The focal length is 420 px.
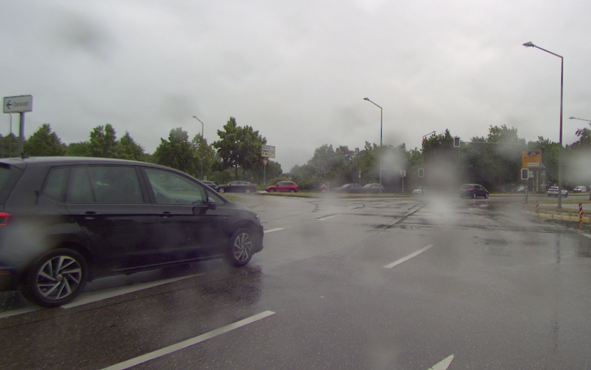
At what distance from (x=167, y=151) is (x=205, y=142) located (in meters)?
11.7

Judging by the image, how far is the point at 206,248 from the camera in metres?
6.29

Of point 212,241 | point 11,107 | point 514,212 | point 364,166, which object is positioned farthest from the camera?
point 364,166

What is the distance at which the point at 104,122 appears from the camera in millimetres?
66740

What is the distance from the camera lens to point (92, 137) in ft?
207

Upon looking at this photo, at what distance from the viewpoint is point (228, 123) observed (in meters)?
61.9

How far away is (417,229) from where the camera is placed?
1173 centimetres

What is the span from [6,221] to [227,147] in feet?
191

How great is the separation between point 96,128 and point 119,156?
194 inches

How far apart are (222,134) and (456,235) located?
175 ft

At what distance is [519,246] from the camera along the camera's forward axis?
36799 mm

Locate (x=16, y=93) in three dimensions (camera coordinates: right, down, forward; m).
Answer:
(-7.96, -2.51, 12.91)

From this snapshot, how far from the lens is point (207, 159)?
73.2m

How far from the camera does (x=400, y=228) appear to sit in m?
11.9

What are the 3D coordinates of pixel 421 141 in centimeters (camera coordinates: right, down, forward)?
(2282, -751, 7516)

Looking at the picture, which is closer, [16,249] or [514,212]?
[16,249]

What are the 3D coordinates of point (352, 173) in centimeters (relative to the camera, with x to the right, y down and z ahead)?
(973, -185, 7126)

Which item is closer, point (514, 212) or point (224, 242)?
point (224, 242)

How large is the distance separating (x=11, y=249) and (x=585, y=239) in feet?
40.1

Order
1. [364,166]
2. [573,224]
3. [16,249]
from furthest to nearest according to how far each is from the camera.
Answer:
[364,166], [573,224], [16,249]

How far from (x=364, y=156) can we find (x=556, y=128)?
35.7 m

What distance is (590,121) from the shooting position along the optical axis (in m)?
52.6

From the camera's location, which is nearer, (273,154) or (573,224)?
(573,224)
